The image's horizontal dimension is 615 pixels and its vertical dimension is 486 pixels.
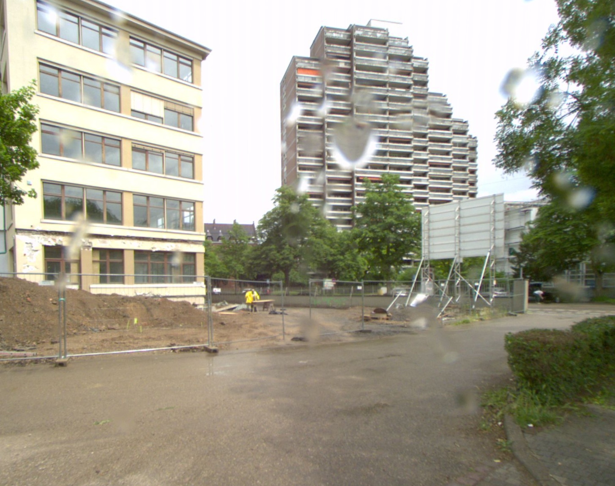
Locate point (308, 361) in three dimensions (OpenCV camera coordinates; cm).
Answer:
(-1, 302, 950)

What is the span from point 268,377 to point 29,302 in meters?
10.2

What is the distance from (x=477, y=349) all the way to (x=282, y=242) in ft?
104

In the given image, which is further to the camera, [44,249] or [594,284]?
[594,284]

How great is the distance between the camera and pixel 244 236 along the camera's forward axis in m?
51.9

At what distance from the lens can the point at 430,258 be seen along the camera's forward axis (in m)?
26.5

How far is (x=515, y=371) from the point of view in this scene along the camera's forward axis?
5080 mm

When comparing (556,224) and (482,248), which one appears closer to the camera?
(482,248)

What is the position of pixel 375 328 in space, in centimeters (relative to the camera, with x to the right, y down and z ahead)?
(305, 402, 1796)

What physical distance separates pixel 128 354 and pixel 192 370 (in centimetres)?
302

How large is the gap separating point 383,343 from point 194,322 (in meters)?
9.41

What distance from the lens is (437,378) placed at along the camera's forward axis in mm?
7674

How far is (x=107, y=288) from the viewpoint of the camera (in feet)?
83.5

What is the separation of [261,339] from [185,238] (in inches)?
761

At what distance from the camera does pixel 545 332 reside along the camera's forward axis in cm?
1607

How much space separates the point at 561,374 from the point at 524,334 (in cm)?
1238

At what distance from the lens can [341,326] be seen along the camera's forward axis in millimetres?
19346

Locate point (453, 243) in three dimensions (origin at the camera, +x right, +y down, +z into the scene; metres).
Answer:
(8.98, 0.21, 25.66)

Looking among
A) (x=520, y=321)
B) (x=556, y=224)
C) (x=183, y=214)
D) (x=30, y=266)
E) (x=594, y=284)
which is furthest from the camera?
(x=594, y=284)

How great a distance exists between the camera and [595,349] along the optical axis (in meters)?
6.34

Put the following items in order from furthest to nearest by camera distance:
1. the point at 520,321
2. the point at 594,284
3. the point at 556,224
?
1. the point at 594,284
2. the point at 556,224
3. the point at 520,321

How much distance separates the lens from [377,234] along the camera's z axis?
32.4 metres

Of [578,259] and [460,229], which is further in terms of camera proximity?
[578,259]
